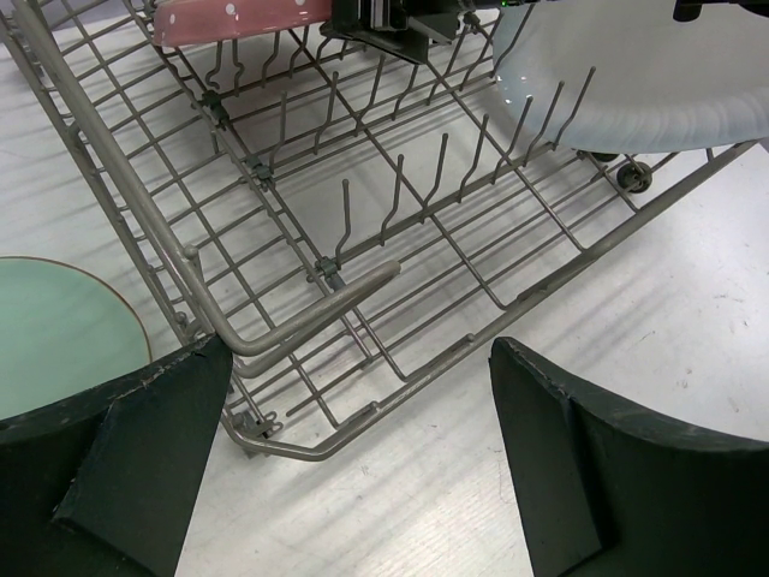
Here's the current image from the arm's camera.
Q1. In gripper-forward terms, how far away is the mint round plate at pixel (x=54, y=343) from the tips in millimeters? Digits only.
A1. 108

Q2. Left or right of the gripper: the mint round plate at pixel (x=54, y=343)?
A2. left

